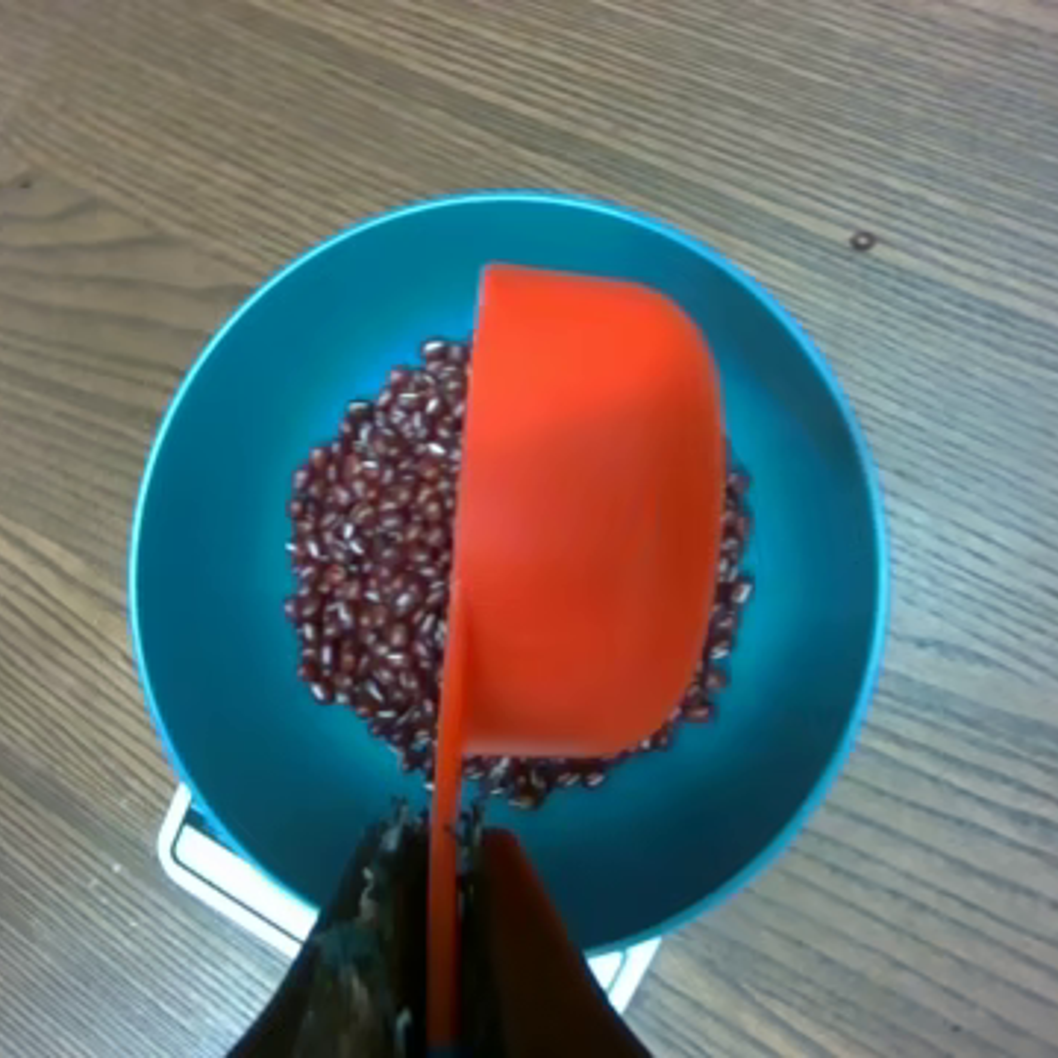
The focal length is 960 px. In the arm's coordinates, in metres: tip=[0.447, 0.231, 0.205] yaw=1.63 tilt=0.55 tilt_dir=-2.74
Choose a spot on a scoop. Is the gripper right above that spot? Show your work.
Scoop: pixel (595, 451)
Spot straight below the gripper: (604, 692)
Gap right in the picture ≈ 0.014 m
Gap up in the picture ≈ 0.042 m
Picture right, in the arm's axes = (cos(yaw), sin(yaw)) = (cos(1.63), sin(1.63)) = (-0.059, 0.998)
Picture up, in the arm's axes = (-sin(yaw), cos(yaw)) = (-0.998, -0.059)
Move = gap right * picture right + gap up * picture up = 0.014 * (-0.059, 0.998) + 0.042 * (-0.998, -0.059) = (-0.043, 0.011) m
New position = tip + move = (0.447, 0.231) + (-0.043, 0.011) = (0.404, 0.242) m
Length of the move = sqrt((-0.043)^2 + 0.011^2) = 0.044 m
Lined up (within 0.02 m)? 0.044 >= 0.02, so no
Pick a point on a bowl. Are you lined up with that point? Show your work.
Bowl: pixel (653, 841)
Spot straight below the gripper: (604, 692)
Gap right in the picture ≈ 0.015 m
Gap up in the picture ≈ -0.029 m
Picture right, in the arm's axes = (cos(yaw), sin(yaw)) = (cos(1.63), sin(1.63)) = (-0.059, 0.998)
Picture up, in the arm's axes = (-sin(yaw), cos(yaw)) = (-0.998, -0.059)
Move = gap right * picture right + gap up * picture up = 0.015 * (-0.059, 0.998) + (-0.029) * (-0.998, -0.059) = (0.028, 0.017) m
New position = tip + move = (0.447, 0.231) + (0.028, 0.017) = (0.475, 0.248) m
Length of the move = sqrt(0.028^2 + 0.017^2) = 0.033 m
Lined up (within 0.02 m)? 0.033 >= 0.02, so no
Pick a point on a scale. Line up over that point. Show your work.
Scale: pixel (201, 862)
Spot straight below the gripper: (604, 692)
Gap right in the picture ≈ -0.129 m
Gap up in the picture ≈ -0.055 m
Picture right, in the arm's axes = (cos(yaw), sin(yaw)) = (cos(1.63), sin(1.63)) = (-0.059, 0.998)
Picture up, in the arm's axes = (-sin(yaw), cos(yaw)) = (-0.998, -0.059)
Move = gap right * picture right + gap up * picture up = -0.129 * (-0.059, 0.998) + (-0.055) * (-0.998, -0.059) = (0.063, -0.125) m
New position = tip + move = (0.447, 0.231) + (0.063, -0.125) = (0.510, 0.106) m
Length of the move = sqrt(0.063^2 + (-0.125)^2) = 0.140 m
Lined up before moving (within 0.02 m)? 0.140 >= 0.02, so no
